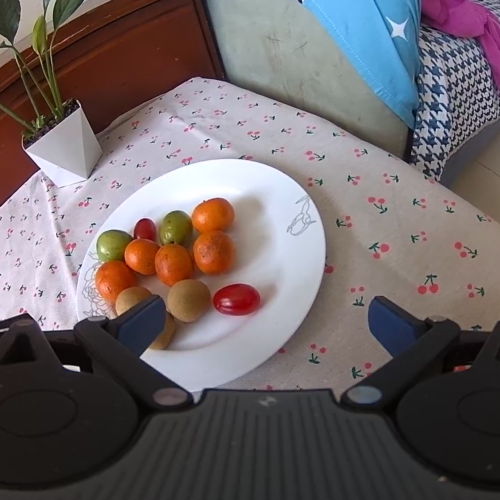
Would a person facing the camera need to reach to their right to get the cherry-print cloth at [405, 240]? no
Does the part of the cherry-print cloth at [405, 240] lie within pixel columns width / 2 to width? yes
